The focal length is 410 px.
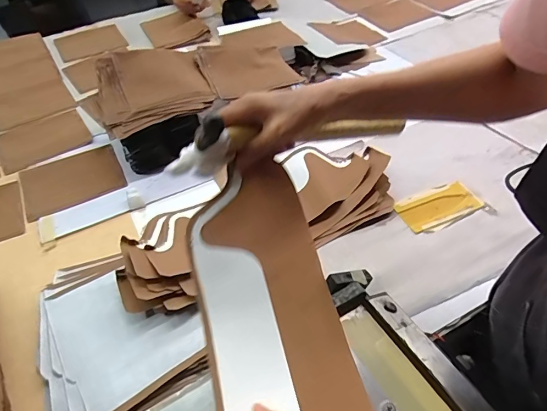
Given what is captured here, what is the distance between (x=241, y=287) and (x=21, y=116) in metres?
0.84

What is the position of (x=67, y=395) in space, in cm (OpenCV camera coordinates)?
(-25.6, 23.7, 50.6)

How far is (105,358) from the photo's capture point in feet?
1.73

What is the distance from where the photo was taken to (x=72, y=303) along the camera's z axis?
1.928 ft

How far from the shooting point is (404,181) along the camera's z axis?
820 mm

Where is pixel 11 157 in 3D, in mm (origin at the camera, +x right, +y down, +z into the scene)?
(-552, -100, 856)

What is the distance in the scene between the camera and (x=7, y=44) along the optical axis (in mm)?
1178

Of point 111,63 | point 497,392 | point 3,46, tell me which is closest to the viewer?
point 497,392

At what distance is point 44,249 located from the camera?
686mm

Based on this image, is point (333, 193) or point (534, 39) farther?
point (333, 193)

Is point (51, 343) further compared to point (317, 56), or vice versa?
point (317, 56)

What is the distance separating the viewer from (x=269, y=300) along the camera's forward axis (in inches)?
15.61

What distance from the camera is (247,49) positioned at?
92.0 cm

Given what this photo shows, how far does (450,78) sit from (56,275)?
612 millimetres

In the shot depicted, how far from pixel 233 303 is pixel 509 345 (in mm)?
319

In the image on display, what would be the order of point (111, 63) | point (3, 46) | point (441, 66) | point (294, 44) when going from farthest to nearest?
point (3, 46) > point (294, 44) > point (111, 63) > point (441, 66)

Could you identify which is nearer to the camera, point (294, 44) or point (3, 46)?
point (294, 44)

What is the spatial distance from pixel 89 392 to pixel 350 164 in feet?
1.72

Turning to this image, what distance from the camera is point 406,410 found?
366mm

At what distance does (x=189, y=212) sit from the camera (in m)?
0.66

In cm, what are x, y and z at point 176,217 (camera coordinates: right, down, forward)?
(-15.4, 1.9, 64.4)

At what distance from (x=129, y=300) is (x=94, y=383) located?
109 mm

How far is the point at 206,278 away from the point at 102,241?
0.37 meters
